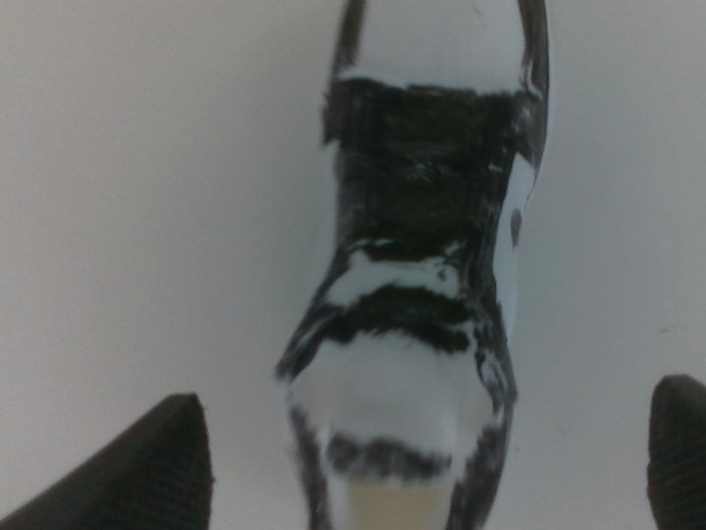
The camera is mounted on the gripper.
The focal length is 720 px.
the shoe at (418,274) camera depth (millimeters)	147
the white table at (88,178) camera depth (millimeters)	218
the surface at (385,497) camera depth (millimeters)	143
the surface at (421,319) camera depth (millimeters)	145
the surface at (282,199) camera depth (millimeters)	210
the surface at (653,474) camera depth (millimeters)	115
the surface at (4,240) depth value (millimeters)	225
